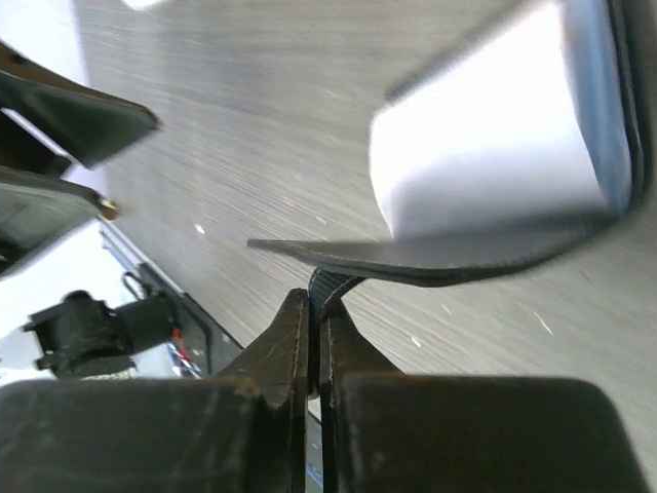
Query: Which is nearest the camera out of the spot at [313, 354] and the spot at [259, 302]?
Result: The spot at [313, 354].
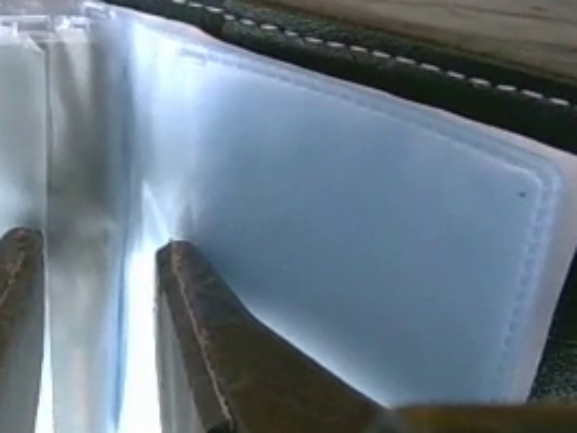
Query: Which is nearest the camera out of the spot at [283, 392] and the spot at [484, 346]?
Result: The spot at [283, 392].
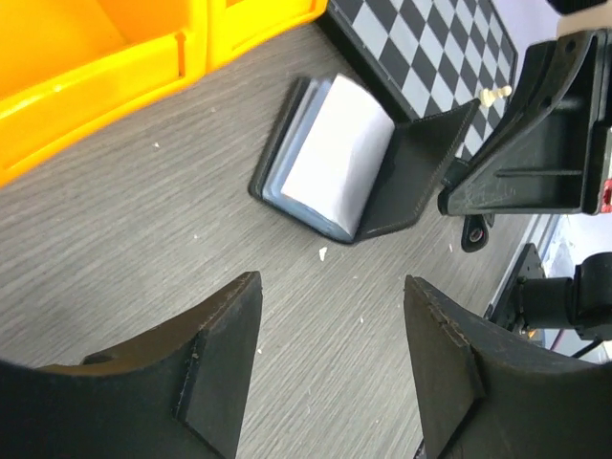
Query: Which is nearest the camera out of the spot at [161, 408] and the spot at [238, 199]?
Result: The spot at [161, 408].
